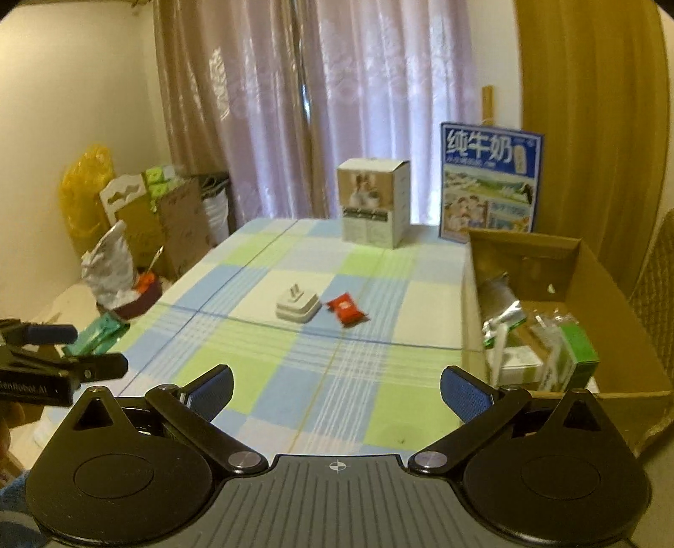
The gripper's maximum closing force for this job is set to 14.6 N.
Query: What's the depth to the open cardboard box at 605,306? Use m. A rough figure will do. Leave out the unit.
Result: 0.32
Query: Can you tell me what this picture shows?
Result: A black gripper faces a table with a checked cloth and a few items on it, with boxes and bags around it and curtains behind.
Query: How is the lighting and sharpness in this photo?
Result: Daylight glows through the curtains, and the image looks somewhat soft and grainy.
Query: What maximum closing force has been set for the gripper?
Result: 14.6 N
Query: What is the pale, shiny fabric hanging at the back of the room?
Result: Curtains
